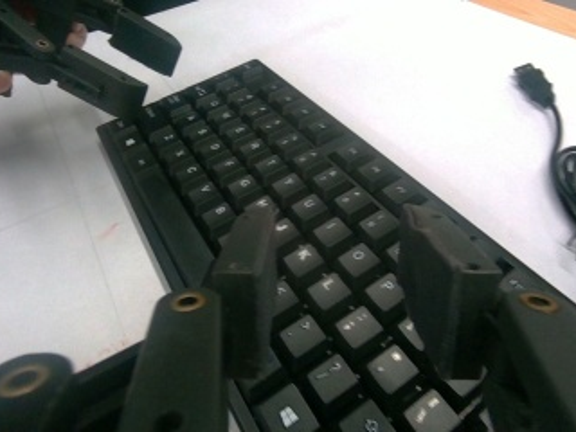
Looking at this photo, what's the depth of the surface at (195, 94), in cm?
27.0 centimetres.
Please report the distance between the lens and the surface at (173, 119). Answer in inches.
10.0 inches.
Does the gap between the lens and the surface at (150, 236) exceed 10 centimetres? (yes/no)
Yes.
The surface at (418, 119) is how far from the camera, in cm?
25.8 centimetres.
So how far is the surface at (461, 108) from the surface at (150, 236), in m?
0.214 metres.
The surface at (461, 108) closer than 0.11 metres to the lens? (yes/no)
No.
